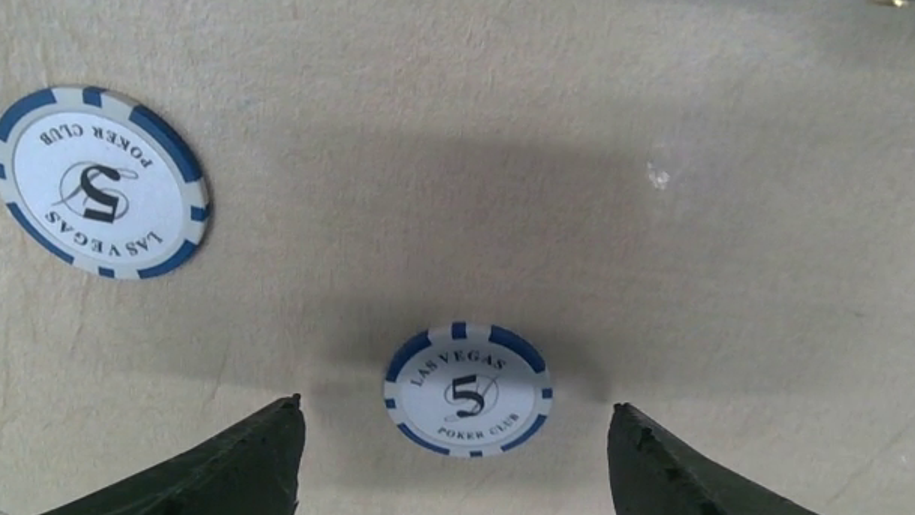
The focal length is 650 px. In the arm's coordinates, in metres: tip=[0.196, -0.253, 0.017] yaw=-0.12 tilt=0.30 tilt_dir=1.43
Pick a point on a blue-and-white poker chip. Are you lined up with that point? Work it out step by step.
Blue-and-white poker chip: pixel (469, 379)
Going straight down, the gripper lands at: (457, 392)
Offset right in the picture ≈ 0.003 m
Offset up in the picture ≈ 0.003 m
Picture right, in the arm's axes = (cos(yaw), sin(yaw)) = (cos(-0.12), sin(-0.12)) = (0.993, -0.120)
Picture up, in the arm's axes = (-sin(yaw), cos(yaw)) = (0.120, 0.993)
Move = offset right · picture right + offset up · picture up = 0.003 · (0.993, -0.120) + 0.003 · (0.120, 0.993) = (0.003, 0.003) m
Goal = tip + move = (0.196, -0.253) + (0.003, 0.003) = (0.199, -0.250) m
Length of the move = √(0.003² + 0.003²) = 0.004 m
Lined up (within 0.02 m)? 0.004 < 0.02, so yes
